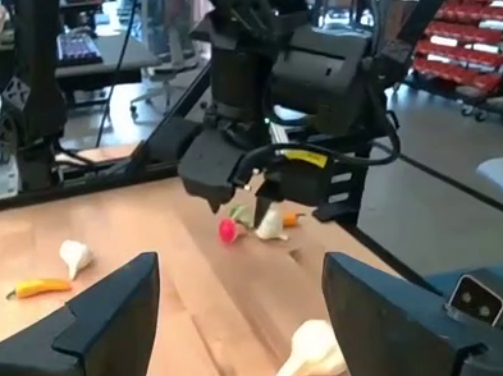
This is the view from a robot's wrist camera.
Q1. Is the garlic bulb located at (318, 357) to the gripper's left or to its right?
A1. right

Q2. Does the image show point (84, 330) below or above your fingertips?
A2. below

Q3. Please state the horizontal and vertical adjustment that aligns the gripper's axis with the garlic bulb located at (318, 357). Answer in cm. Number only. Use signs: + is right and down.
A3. 8, 17

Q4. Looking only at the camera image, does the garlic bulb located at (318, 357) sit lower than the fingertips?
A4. yes

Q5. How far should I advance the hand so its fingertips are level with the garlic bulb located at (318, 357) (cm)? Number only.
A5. 17

